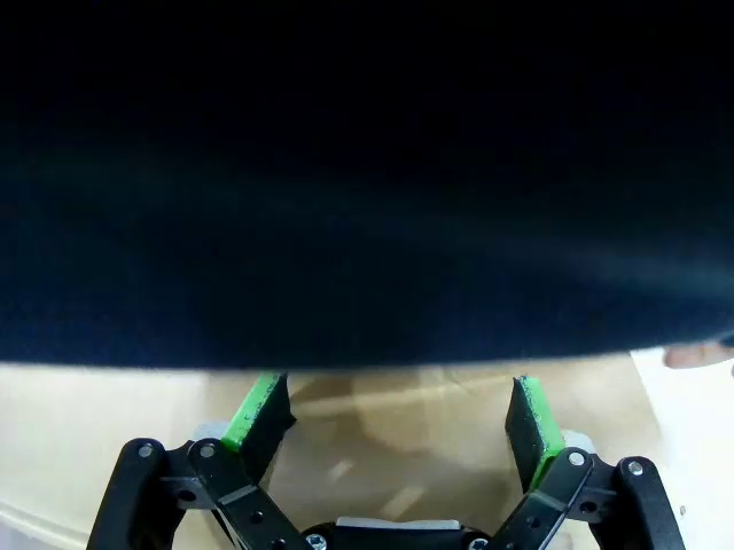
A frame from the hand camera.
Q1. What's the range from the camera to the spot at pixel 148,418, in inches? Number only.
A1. 9.5

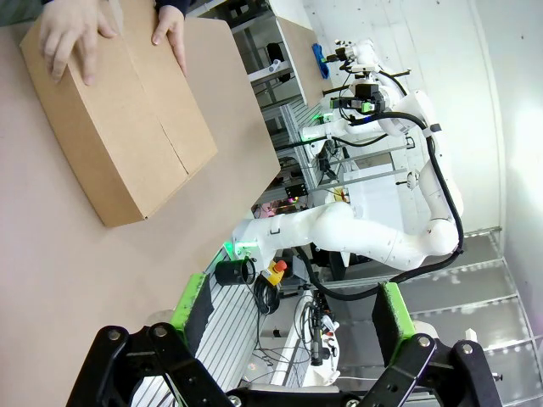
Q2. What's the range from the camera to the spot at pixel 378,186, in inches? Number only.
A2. 78.6

